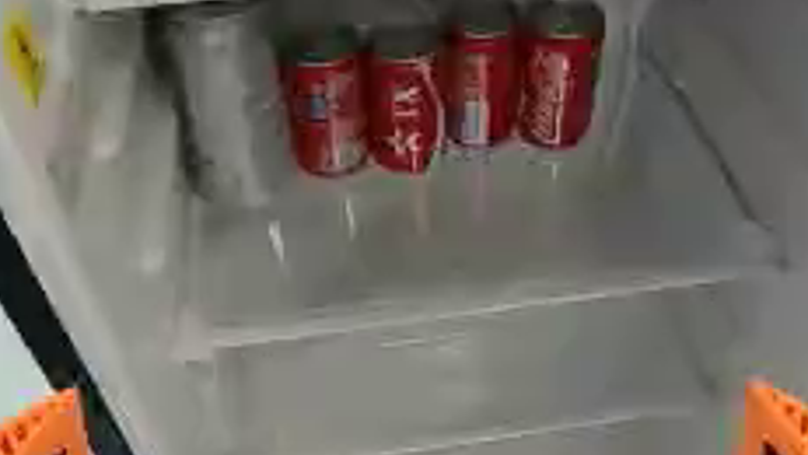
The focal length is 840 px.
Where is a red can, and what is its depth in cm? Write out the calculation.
Position in the image: (564, 33)
Edge pixels: (557, 149), (566, 2)
Size in pixels = √((566 − 557)² + (149 − 2)²) = 147 px
Physical size ≈ 10.5 cm
Depth = focal length × physical size ÷ size in pixels = 840 × 10.5 ÷ 147 = 60.0 cm
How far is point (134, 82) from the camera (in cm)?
45.7
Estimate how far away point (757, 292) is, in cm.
57.4
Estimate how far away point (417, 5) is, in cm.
59.2
